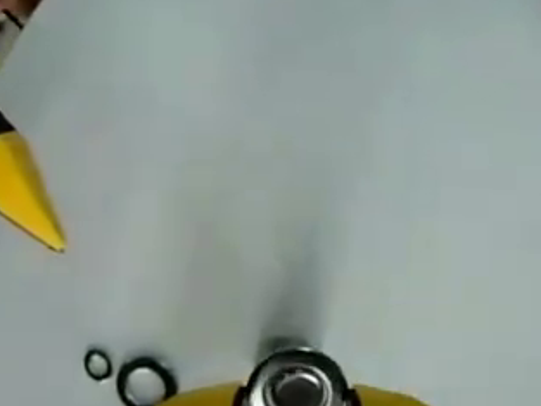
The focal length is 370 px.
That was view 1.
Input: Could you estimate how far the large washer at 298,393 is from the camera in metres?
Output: 0.118 meters
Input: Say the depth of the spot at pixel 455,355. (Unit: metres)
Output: 0.174 meters
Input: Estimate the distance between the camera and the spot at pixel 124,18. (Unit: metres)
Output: 0.220 meters
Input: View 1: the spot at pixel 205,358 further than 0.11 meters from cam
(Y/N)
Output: Y
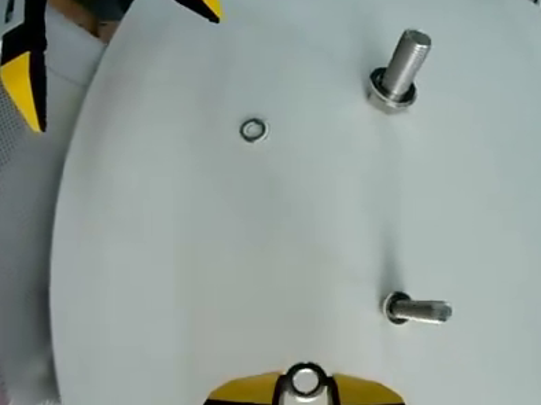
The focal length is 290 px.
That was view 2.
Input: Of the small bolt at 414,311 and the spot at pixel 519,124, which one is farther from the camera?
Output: the spot at pixel 519,124
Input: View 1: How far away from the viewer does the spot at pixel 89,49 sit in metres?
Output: 0.214 meters
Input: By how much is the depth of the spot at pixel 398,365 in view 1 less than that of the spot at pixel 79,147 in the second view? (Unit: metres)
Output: 0.031 meters
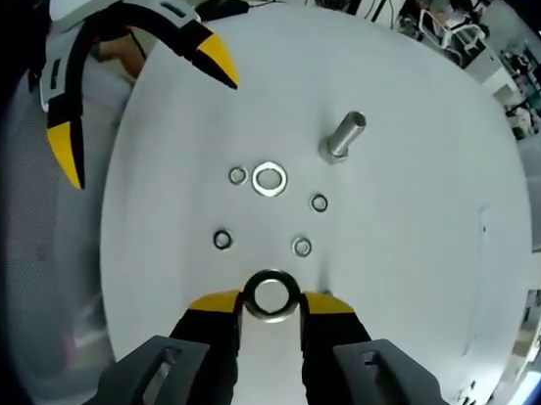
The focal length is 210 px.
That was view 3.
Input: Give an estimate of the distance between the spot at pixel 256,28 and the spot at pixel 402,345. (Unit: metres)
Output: 0.510 meters
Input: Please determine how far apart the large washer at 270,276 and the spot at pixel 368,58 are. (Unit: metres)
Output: 0.358 meters
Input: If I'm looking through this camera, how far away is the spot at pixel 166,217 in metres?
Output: 0.186 meters
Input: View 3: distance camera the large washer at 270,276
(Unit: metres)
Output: 0.125 meters
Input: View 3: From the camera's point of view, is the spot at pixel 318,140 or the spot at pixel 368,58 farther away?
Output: the spot at pixel 368,58
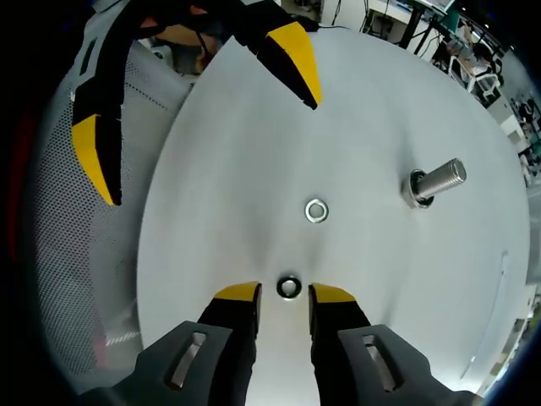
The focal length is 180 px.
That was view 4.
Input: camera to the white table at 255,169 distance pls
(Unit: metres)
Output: 0.146 meters
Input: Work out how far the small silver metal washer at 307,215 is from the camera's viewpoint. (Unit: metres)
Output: 0.135 meters
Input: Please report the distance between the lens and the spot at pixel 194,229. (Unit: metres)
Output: 0.137 meters
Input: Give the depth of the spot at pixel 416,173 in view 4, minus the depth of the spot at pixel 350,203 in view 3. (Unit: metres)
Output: -0.082 meters
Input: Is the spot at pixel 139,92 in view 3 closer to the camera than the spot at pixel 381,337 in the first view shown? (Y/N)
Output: N
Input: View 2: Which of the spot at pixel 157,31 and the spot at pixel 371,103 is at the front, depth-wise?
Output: the spot at pixel 371,103
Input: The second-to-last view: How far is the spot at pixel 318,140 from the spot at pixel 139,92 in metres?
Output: 0.242 meters
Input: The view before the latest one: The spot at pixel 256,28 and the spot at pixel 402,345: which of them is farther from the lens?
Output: the spot at pixel 256,28
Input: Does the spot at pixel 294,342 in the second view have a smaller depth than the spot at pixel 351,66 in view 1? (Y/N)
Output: Y
